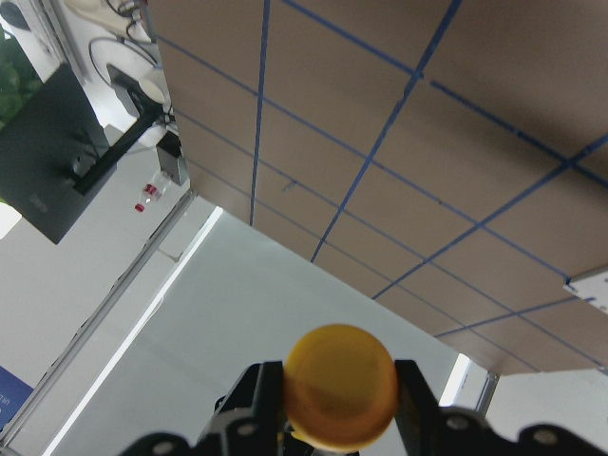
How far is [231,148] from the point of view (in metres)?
1.090

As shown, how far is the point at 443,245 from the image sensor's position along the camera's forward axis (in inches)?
37.78

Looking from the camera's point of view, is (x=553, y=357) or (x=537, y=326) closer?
(x=537, y=326)

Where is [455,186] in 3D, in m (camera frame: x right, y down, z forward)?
(0.259, -0.072, 0.767)

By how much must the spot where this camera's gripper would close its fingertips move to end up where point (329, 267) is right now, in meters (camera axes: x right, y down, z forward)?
(0.064, 0.071, 1.286)

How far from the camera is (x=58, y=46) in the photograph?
1283 millimetres

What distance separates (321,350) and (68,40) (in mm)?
1399

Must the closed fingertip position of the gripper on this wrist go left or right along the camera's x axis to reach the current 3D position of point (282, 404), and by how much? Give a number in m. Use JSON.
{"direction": "left", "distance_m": 0.020}

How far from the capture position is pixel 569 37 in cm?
46.3

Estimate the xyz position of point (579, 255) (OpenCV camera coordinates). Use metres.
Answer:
(0.463, 0.046, 0.748)

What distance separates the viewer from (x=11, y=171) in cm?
100.1

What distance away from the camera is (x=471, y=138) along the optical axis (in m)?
0.653

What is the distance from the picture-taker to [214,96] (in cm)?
92.5

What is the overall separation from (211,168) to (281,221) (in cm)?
25.7

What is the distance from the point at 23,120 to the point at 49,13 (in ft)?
1.315

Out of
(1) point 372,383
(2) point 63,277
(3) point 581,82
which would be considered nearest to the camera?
(1) point 372,383

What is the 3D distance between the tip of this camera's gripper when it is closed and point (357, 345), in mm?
19

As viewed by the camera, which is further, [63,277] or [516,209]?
[63,277]

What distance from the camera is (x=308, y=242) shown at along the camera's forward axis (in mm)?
1356

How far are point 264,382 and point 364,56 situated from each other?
1.891ft

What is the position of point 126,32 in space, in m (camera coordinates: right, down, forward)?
(-0.400, -0.437, 0.985)

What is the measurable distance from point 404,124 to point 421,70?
4.56 inches

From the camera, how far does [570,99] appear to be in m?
0.520

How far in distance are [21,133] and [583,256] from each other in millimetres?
1155

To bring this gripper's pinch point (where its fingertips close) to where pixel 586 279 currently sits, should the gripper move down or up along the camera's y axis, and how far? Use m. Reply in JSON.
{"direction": "down", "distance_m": 0.034}

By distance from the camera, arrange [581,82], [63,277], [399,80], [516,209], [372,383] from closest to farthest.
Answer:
1. [372,383]
2. [581,82]
3. [399,80]
4. [516,209]
5. [63,277]

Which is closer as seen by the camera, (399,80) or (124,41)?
(399,80)
